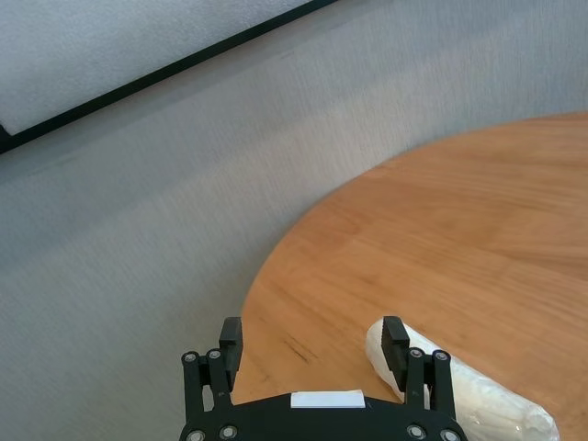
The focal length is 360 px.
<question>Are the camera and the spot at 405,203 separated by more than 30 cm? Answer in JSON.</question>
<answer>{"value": true}</answer>
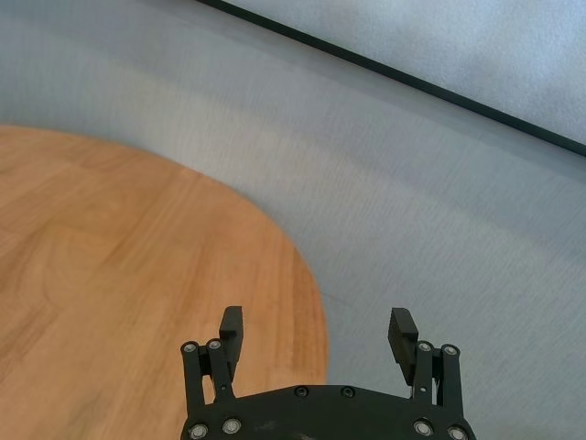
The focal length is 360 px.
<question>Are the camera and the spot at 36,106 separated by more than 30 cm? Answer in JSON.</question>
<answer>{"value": true}</answer>
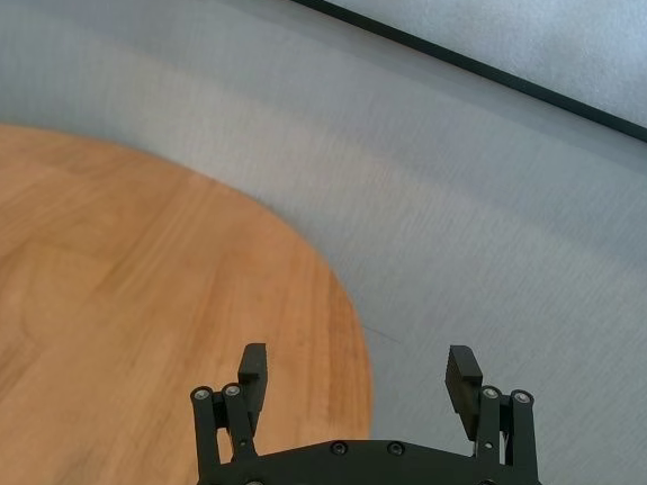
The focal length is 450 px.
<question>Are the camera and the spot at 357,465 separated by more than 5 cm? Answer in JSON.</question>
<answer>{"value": true}</answer>
